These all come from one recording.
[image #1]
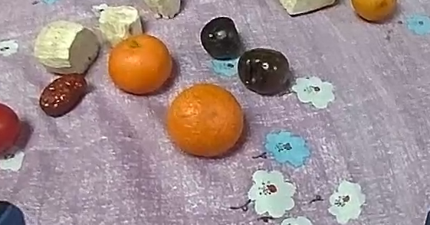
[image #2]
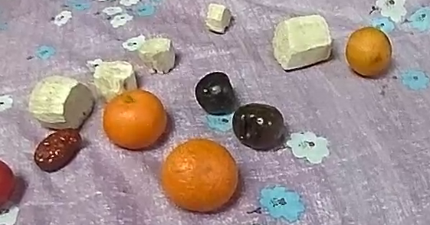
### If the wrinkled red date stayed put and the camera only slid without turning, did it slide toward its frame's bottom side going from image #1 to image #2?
No.

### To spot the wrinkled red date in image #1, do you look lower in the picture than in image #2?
No.

